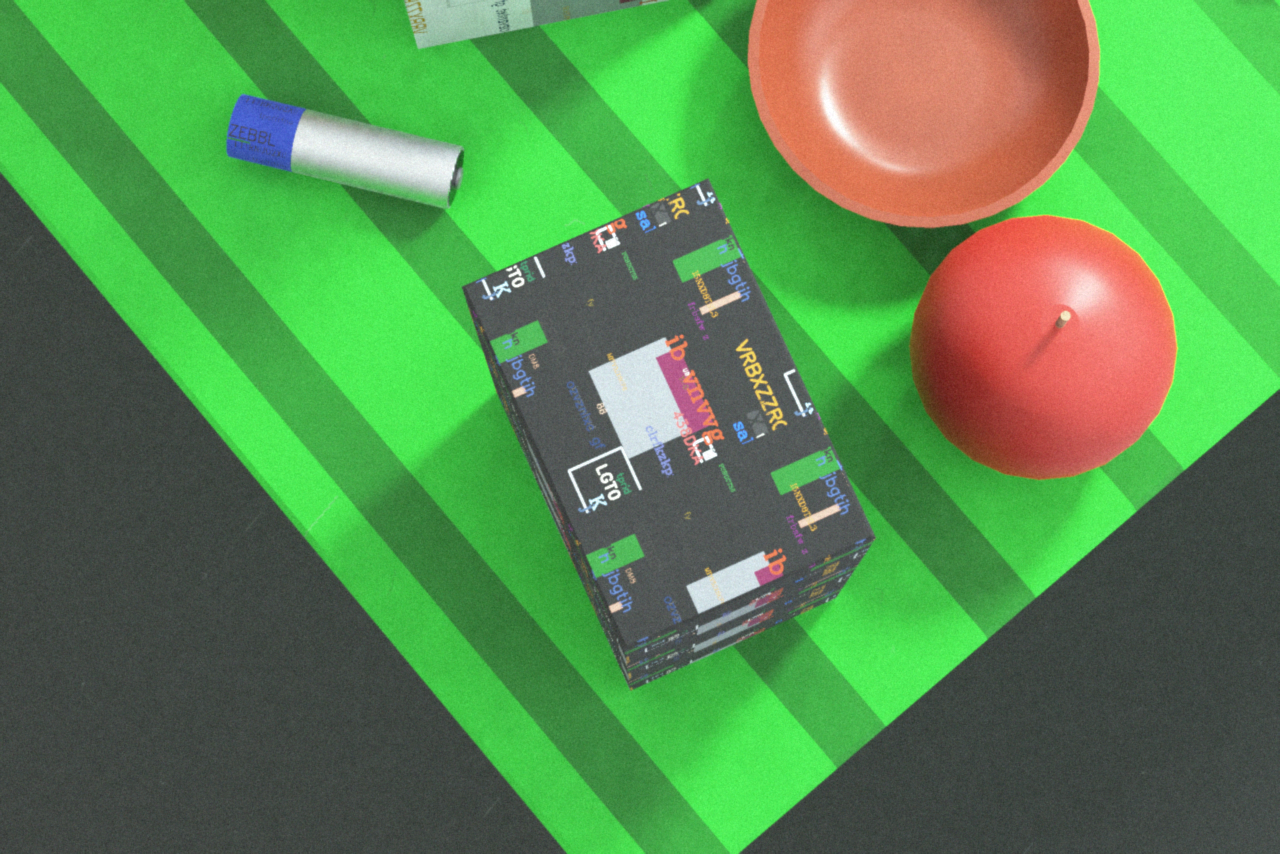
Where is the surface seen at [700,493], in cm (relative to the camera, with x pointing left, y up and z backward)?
(-1.4, -1.5, -63.8)

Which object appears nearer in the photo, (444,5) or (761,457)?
(761,457)

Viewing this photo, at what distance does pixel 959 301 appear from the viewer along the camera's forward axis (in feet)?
2.41

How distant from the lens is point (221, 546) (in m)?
1.40

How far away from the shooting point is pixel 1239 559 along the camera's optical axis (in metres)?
1.40

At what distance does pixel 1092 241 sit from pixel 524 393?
0.18 meters

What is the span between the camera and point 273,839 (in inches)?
54.31

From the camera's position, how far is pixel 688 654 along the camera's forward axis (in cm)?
73.5

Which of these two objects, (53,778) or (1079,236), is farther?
(53,778)

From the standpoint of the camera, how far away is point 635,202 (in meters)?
0.80

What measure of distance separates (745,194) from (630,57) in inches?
2.06

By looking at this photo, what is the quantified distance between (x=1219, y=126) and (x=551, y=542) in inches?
8.89

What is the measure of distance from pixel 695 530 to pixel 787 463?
26 mm

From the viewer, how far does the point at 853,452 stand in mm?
784

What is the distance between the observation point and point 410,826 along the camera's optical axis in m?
1.38

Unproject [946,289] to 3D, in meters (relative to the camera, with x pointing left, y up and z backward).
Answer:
(-0.081, 0.037, -0.739)

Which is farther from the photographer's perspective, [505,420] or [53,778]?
[53,778]
